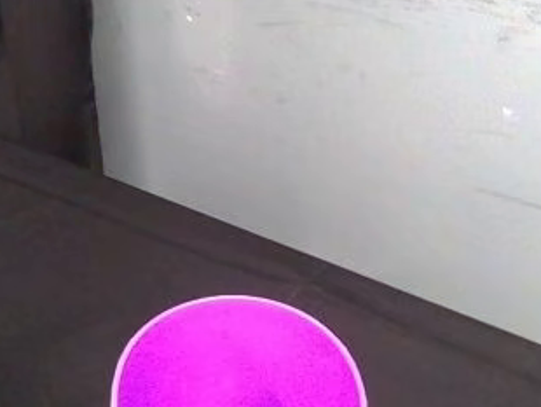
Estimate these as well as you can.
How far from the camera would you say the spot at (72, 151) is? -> Approximately 84.1 cm
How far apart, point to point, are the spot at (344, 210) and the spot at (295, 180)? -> Approximately 7.3 cm
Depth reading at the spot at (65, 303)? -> Approximately 48.9 cm
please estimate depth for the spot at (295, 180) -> Approximately 87.5 cm
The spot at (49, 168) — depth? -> Approximately 66.7 cm
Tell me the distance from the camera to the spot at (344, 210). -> Approximately 85.0 cm
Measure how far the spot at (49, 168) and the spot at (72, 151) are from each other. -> Approximately 18.0 cm
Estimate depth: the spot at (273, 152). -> Approximately 88.1 cm
